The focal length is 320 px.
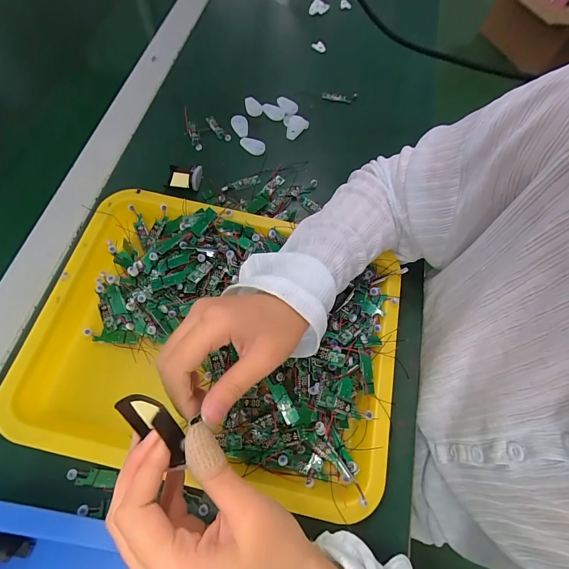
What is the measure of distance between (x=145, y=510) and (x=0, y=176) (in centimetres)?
192.7

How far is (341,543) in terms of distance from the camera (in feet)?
0.713

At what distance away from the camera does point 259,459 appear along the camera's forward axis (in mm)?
271

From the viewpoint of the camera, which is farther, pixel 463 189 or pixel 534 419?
pixel 463 189

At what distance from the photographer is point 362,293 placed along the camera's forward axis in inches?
12.73

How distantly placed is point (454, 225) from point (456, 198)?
0.89 inches

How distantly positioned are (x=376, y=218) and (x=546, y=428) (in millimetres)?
197

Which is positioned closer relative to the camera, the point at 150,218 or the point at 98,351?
the point at 98,351

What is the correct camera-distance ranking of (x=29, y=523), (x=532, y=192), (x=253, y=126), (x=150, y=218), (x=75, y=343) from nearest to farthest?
(x=532, y=192) → (x=29, y=523) → (x=75, y=343) → (x=150, y=218) → (x=253, y=126)

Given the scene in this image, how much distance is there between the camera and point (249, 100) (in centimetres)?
46.3

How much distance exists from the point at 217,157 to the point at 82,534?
40.4cm

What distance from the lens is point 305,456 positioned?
0.281 m

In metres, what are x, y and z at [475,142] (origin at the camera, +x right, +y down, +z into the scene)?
(0.132, -0.098, 0.228)

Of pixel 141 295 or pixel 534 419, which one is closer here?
pixel 534 419

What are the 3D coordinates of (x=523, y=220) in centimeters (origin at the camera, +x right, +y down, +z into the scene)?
(15.1, -4.0, 20.7)

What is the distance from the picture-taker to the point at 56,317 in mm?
299

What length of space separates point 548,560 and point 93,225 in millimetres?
466

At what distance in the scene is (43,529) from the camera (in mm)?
219

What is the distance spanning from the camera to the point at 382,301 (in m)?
0.322

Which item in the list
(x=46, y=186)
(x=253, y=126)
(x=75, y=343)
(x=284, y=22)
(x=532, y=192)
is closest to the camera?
(x=532, y=192)

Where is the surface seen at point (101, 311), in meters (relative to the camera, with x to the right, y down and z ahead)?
(-0.185, 0.027, 0.316)

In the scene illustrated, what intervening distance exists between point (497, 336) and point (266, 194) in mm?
282

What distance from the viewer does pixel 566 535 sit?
0.195 metres
